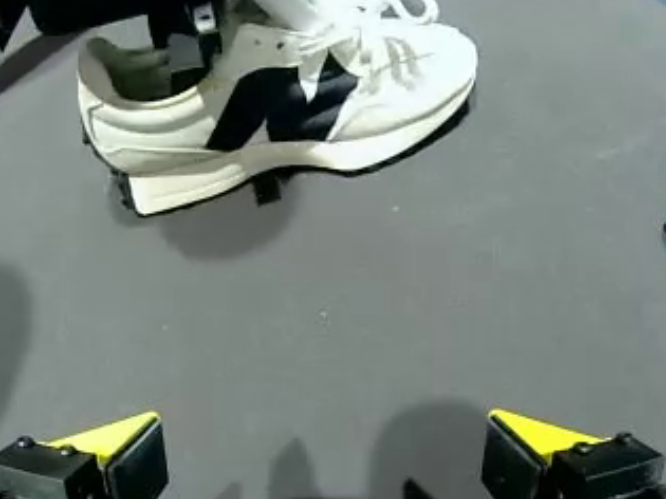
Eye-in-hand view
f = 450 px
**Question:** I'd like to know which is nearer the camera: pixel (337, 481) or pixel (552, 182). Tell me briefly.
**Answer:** That would be pixel (337, 481).

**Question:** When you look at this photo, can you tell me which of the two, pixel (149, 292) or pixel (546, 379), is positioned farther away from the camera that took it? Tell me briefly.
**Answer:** Pixel (149, 292), by depth.

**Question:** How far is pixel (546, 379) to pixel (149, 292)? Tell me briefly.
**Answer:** I get 25.0 cm.

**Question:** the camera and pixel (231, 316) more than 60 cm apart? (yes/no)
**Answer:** No

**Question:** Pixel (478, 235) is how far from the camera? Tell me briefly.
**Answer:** About 28.1 cm from the camera.

